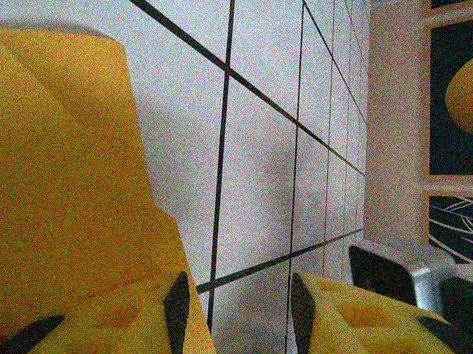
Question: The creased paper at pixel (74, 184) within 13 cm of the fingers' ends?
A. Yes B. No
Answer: A

